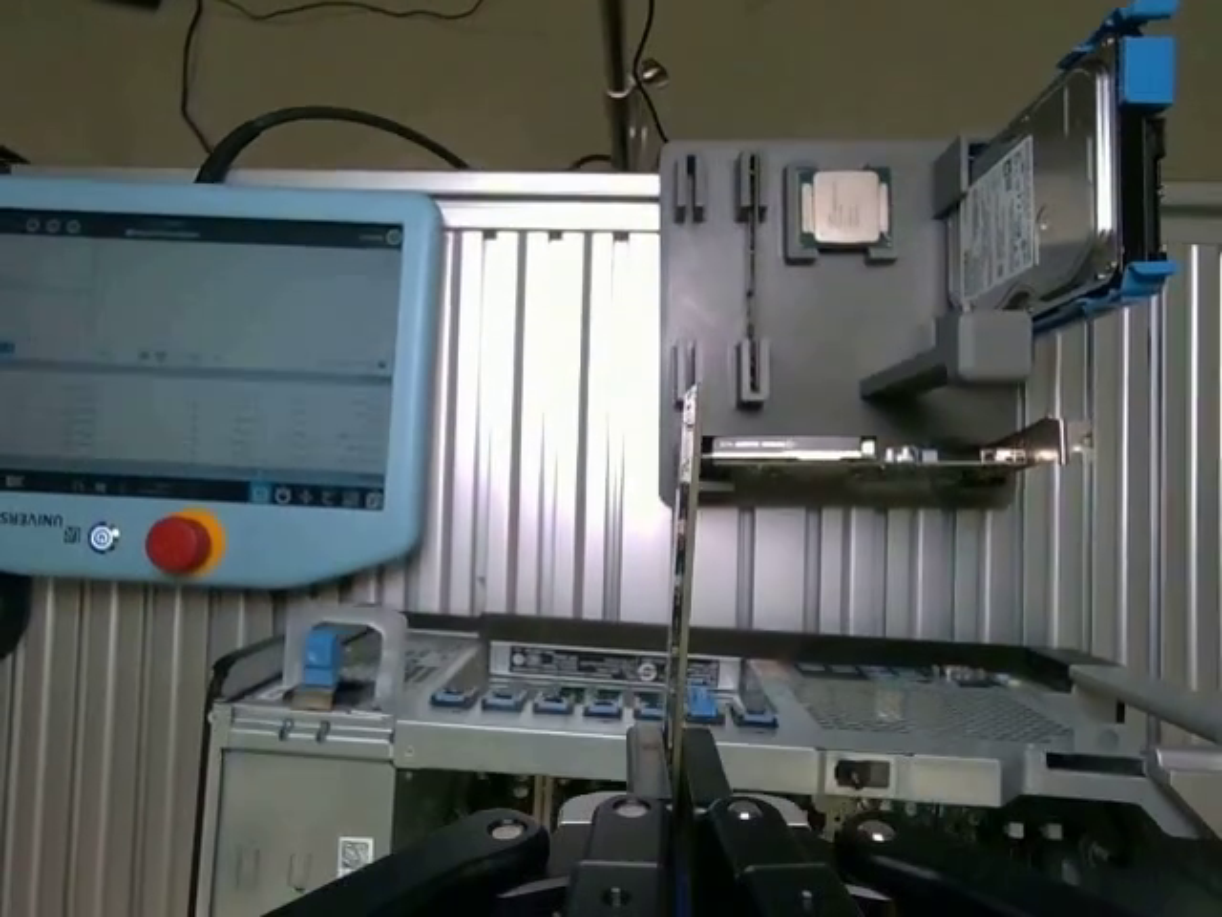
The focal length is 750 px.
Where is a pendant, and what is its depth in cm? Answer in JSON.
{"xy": [210, 384], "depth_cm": 42.5}
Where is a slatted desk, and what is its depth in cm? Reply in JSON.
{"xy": [537, 421], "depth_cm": 45.2}
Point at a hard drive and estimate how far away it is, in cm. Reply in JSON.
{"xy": [1043, 182], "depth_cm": 33.5}
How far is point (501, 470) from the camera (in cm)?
45.0
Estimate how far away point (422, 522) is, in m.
0.424
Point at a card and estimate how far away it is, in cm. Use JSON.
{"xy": [858, 451], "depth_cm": 35.9}
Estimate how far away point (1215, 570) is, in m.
0.436
